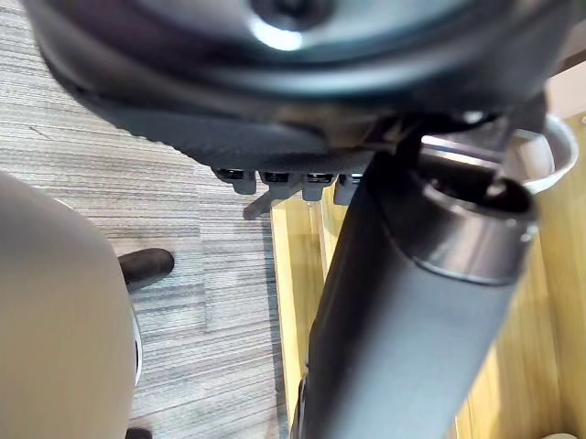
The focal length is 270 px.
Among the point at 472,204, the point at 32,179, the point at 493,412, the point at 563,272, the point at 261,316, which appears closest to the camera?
the point at 472,204

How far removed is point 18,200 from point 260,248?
0.47m

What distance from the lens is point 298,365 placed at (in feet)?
1.69

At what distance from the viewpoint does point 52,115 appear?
0.45 meters

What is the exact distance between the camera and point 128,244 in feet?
1.60

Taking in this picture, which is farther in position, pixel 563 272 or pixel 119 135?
pixel 119 135

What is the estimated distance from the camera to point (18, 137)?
1.402 ft

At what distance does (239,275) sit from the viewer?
579 millimetres

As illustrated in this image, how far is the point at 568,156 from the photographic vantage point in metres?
0.23

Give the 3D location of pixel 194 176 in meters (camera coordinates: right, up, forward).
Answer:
(-0.223, 0.116, 0.551)

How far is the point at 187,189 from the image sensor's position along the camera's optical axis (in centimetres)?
54.3

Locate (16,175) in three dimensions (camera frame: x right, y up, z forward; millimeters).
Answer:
(-457, 92, 422)

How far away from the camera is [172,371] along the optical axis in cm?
50.2

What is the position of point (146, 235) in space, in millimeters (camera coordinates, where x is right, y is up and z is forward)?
(-291, -5, 502)

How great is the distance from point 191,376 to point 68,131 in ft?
1.61

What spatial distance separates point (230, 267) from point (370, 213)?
1.818 feet

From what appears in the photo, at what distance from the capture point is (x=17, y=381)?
0.10m

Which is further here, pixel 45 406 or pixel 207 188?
pixel 207 188

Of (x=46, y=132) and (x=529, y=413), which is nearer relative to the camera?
(x=529, y=413)

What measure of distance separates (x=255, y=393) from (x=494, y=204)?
2.109ft

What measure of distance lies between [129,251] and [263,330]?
0.31 m

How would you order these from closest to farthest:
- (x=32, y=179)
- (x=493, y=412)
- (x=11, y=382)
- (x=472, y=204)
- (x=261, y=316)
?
(x=472, y=204)
(x=11, y=382)
(x=493, y=412)
(x=32, y=179)
(x=261, y=316)

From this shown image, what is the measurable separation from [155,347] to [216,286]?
0.487ft
